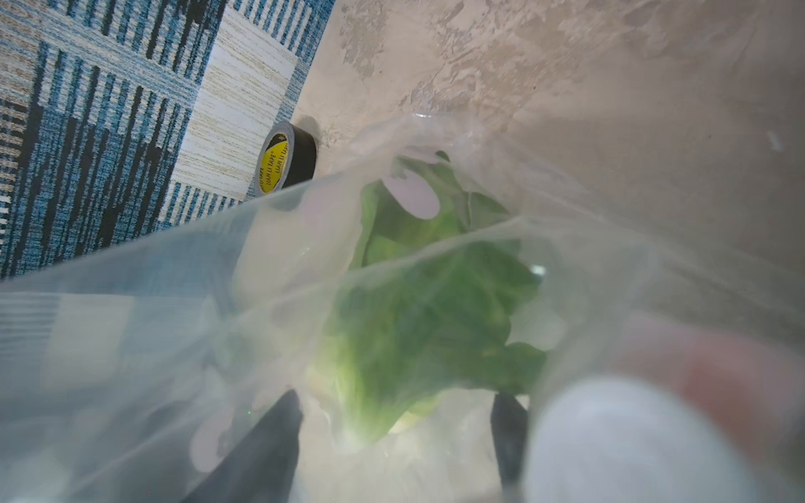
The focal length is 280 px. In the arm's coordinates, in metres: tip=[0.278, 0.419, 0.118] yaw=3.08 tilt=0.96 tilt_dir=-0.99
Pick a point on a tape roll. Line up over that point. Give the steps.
Tape roll: at (278, 152)
Where the gripper would land: (510, 374)
Offset right in the picture ~ -0.293 m
Offset up in the picture ~ 0.244 m
Picture right, in the arm's axes = (cos(yaw), sin(yaw)) = (cos(3.08), sin(3.08)) = (-0.998, 0.062)
Picture up, in the arm's axes = (-sin(yaw), cos(yaw)) = (-0.062, -0.998)
Move = offset right * picture right + offset up * picture up = -0.293 * (-0.998, 0.062) + 0.244 * (-0.062, -0.998) = (0.277, -0.262) m
Goal = tip + move = (0.278, 0.419) + (0.277, -0.262) = (0.555, 0.157) m
Distance to move = sqrt(0.277**2 + (-0.262)**2) = 0.381 m
Lined up before moving (within 0.02 m)? 0.381 >= 0.02, so no
